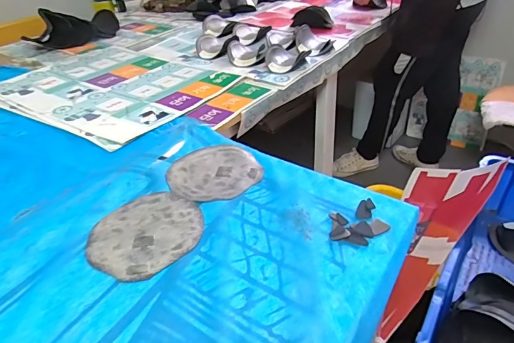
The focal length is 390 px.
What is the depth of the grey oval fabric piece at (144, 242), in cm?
52.8
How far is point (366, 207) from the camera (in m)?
0.54
